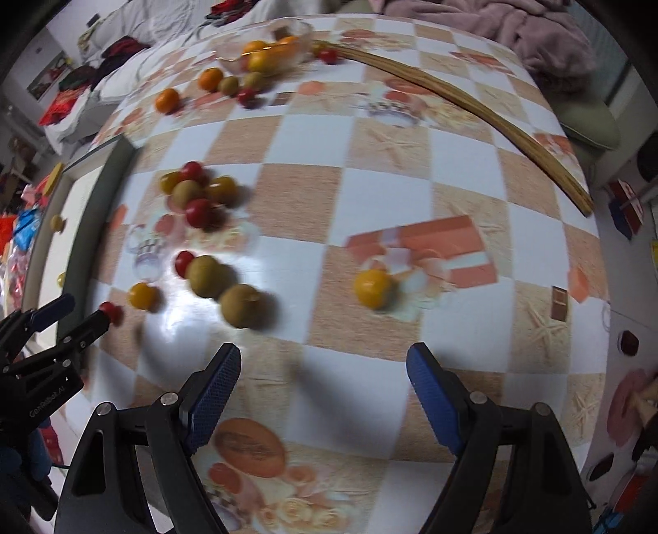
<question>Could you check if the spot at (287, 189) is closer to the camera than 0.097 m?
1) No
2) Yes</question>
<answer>1</answer>
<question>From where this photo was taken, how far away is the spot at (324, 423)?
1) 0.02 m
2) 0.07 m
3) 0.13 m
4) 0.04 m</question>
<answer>3</answer>
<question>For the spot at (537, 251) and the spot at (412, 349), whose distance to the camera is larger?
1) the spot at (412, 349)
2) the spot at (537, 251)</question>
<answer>2</answer>
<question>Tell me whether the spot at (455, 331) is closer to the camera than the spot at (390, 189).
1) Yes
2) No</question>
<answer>1</answer>
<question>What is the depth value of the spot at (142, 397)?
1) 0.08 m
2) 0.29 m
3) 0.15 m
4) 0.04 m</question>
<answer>3</answer>
